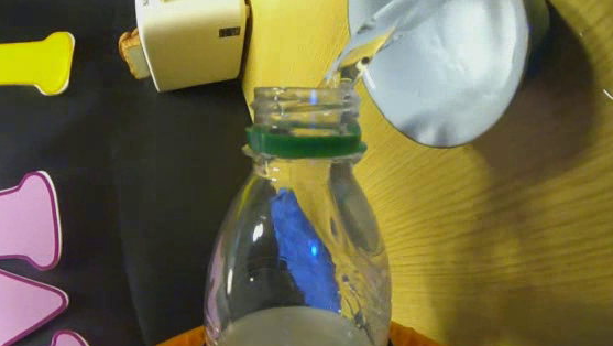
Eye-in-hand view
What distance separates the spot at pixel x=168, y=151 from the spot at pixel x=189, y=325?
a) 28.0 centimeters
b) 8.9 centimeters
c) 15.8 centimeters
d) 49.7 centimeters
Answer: a
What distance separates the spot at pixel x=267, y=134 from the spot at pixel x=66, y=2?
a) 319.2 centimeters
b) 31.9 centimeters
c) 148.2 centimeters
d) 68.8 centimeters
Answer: d
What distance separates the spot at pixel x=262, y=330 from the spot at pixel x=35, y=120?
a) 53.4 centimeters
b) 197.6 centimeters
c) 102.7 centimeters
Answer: a
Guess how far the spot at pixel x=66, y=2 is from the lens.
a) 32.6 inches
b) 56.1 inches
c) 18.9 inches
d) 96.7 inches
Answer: c
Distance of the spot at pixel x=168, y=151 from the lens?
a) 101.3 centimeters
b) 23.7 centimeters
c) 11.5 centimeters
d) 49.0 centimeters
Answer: d
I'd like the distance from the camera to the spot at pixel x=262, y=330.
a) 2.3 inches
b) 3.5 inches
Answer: b
